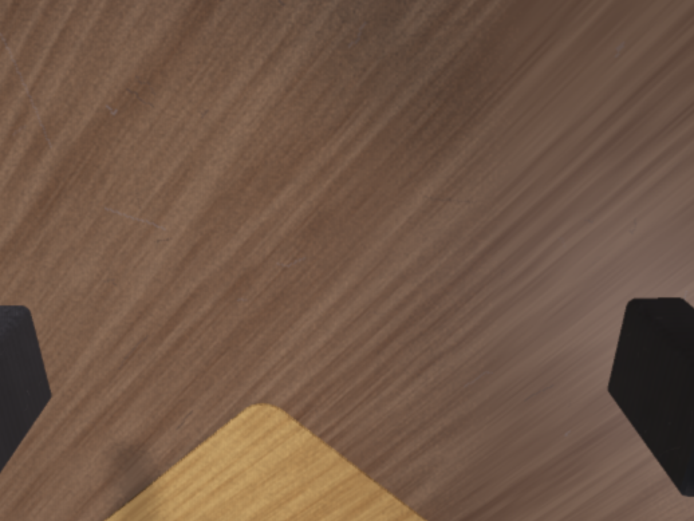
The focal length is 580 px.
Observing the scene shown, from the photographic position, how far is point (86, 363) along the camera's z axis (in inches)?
6.72

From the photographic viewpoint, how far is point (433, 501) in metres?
0.20

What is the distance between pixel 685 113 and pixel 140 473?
0.621 ft

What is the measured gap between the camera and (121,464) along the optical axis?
0.19 m

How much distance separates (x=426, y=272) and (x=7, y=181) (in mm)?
110

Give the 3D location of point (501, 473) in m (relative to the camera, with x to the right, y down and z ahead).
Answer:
(0.051, 0.070, 0.192)

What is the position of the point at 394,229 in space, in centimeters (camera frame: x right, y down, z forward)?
(1.2, -0.8, 15.1)

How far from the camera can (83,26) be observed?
127 millimetres

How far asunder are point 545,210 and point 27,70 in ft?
0.42

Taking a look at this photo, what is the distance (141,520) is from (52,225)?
4.42 inches

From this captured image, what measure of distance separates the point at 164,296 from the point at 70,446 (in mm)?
69

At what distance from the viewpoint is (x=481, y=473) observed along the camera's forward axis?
7.58 inches

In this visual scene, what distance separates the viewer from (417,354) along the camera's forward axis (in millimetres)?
170

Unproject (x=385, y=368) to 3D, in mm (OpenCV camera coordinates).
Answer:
(11, 32, 172)

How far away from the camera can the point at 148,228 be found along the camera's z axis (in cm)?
15.0

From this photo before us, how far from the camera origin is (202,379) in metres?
0.17

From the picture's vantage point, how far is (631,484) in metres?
0.20
